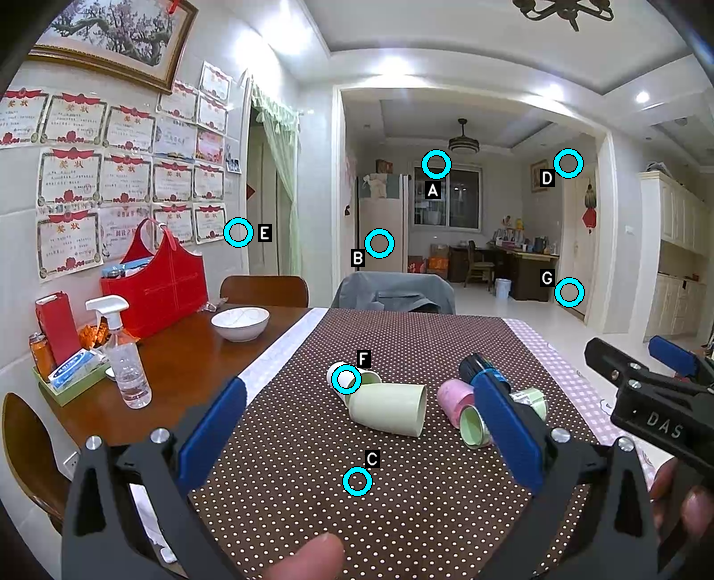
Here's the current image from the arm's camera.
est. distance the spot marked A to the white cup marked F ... 17 feet
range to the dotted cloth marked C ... 1 foot
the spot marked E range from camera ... 5 feet
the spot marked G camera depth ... 11 feet
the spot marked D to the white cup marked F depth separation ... 7 feet
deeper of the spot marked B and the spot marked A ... The spot marked A
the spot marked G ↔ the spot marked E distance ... 14 feet
